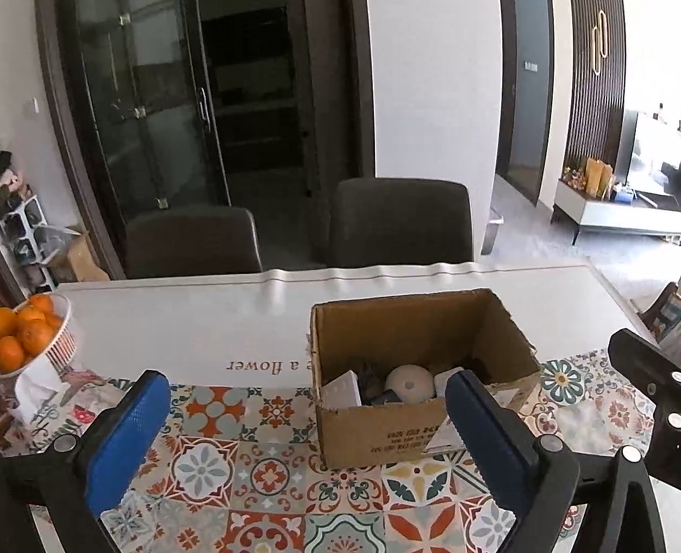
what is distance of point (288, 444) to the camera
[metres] 0.405 m
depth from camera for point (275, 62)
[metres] 2.848 m
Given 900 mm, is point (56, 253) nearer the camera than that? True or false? false
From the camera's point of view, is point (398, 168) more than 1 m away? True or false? true
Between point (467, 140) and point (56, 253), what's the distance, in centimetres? 220.9 cm
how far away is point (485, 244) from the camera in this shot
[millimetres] 2034 mm
